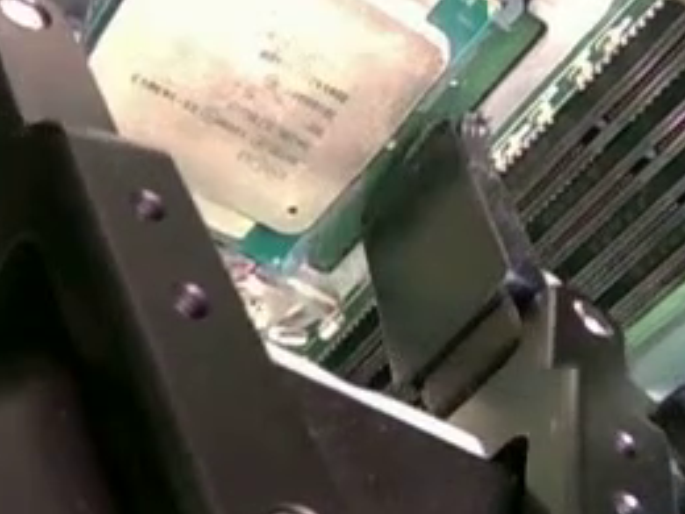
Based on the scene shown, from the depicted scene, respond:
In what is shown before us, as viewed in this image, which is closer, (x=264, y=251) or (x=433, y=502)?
(x=433, y=502)

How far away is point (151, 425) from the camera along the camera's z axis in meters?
0.071

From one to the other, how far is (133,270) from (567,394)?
50 mm

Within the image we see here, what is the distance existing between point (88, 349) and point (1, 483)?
1.5cm

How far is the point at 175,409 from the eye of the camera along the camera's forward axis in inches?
2.83

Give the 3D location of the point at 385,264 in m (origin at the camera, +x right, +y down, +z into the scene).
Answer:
(0.006, 0.001, 0.156)

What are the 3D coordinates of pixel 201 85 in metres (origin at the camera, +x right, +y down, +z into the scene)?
(-0.020, -0.024, 0.143)

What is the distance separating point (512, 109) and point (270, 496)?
102 millimetres

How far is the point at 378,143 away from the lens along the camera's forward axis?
0.502 feet

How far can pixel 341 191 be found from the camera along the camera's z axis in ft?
0.518

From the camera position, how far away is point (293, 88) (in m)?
0.145

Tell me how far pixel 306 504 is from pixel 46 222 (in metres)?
0.034

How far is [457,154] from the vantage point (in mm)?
152

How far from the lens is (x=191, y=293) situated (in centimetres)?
8.4

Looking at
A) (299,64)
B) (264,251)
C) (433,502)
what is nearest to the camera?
(433,502)

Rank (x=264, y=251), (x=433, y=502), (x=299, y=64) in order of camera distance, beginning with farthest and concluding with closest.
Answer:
(x=264, y=251) → (x=299, y=64) → (x=433, y=502)

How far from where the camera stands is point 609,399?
0.113 metres

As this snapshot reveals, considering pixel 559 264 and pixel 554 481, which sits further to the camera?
pixel 559 264

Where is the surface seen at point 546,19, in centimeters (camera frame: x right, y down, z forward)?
(2.8, -3.3, 15.1)

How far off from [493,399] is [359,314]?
0.214 ft

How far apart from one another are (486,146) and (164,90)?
0.048m

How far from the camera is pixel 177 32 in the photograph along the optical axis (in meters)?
0.138
